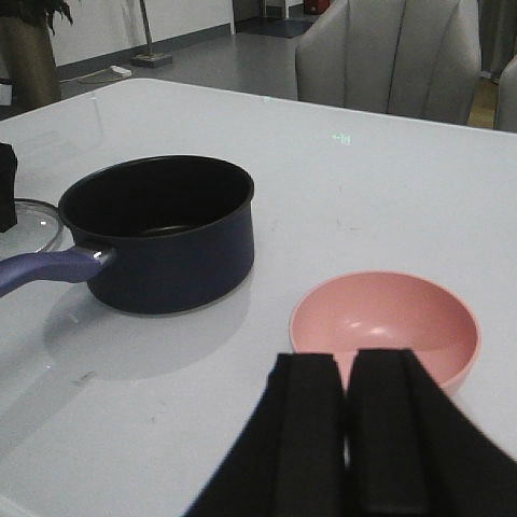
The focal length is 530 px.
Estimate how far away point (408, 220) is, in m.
0.62
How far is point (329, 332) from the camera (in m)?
0.42
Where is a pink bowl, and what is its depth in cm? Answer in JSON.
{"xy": [368, 309], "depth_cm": 43.8}
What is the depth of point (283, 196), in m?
0.67
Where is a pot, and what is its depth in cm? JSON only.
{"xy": [159, 225], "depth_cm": 58.0}
